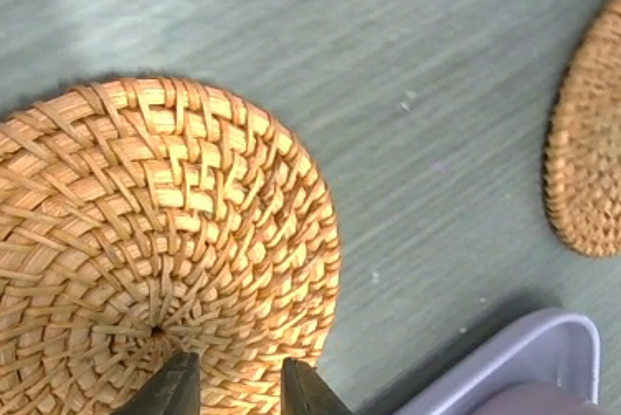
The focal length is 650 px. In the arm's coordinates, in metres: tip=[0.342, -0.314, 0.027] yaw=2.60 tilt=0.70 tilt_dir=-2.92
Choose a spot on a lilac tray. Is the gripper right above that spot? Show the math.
Lilac tray: pixel (491, 376)
Where the gripper would land: (220, 353)
Gap right in the picture ≈ 0.108 m
Gap up in the picture ≈ -0.040 m
Picture right, in the arm's axes = (cos(yaw), sin(yaw)) = (cos(2.60), sin(2.60)) = (-0.857, 0.516)
Picture up, in the arm's axes = (-sin(yaw), cos(yaw)) = (-0.516, -0.857)
Move = gap right × picture right + gap up × picture up = 0.108 × (-0.857, 0.516) + (-0.040) × (-0.516, -0.857) = (-0.072, 0.090) m
New position = tip + move = (0.342, -0.314) + (-0.072, 0.090) = (0.270, -0.224) m
Length of the move = √((-0.072)² + 0.090²) = 0.115 m
Lined up (within 0.02 m)? 0.115 ≥ 0.02, so no
